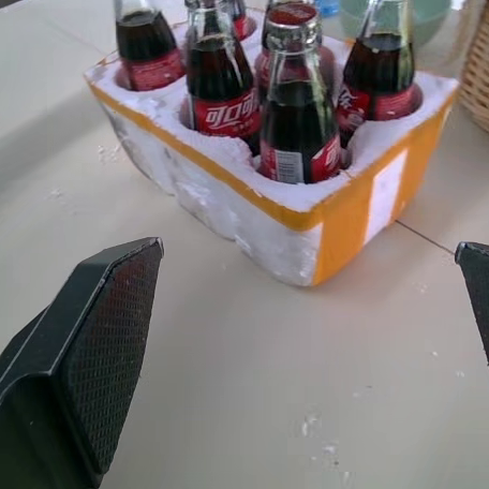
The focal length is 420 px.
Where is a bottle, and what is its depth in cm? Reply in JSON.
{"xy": [147, 44], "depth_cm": 32.3}
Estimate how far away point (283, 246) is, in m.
0.270
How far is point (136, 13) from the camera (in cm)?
31.5
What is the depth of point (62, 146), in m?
0.466
